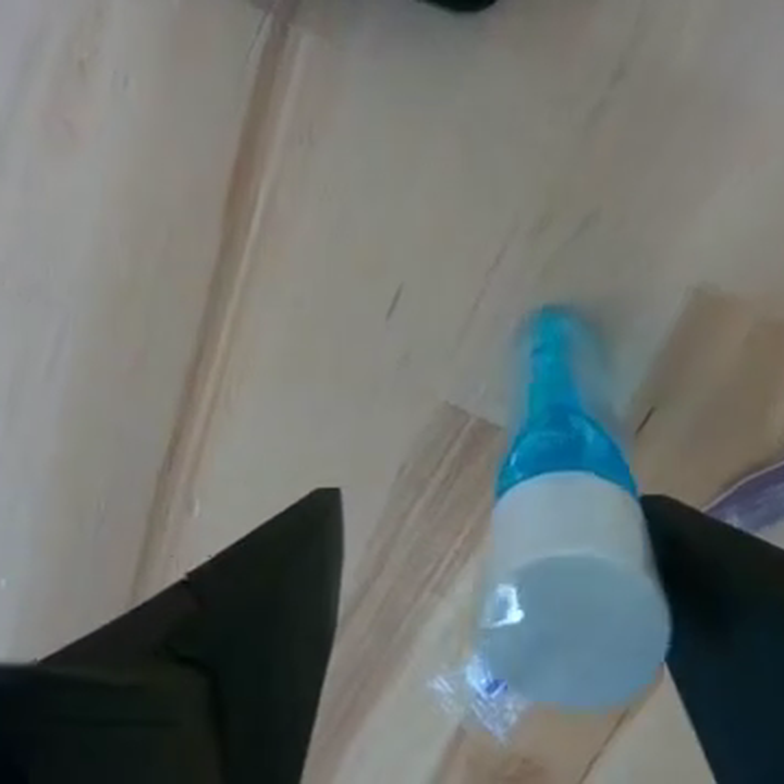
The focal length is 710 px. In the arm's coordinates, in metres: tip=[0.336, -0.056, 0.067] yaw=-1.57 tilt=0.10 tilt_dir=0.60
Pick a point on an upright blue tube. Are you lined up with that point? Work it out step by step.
Upright blue tube: at (562, 523)
Spot straight below the gripper: (491, 522)
Gap right in the picture ≈ 0.007 m
Gap up in the picture ≈ 0.011 m
Picture right, in the arm's axes = (cos(yaw), sin(yaw)) = (cos(-1.57), sin(-1.57)) = (0.001, -1.000)
Picture up, in the arm's axes = (-sin(yaw), cos(yaw)) = (1.000, 0.001)
Move = gap right · picture right + gap up · picture up = 0.007 · (0.001, -1.000) + 0.011 · (1.000, 0.001) = (0.011, -0.007) m
New position = tip + move = (0.336, -0.056) + (0.011, -0.007) = (0.347, -0.063) m
Length of the move = √(0.011² + (-0.007)²) = 0.013 m
Lined up (within 0.02 m)? 0.013 < 0.02, so yes
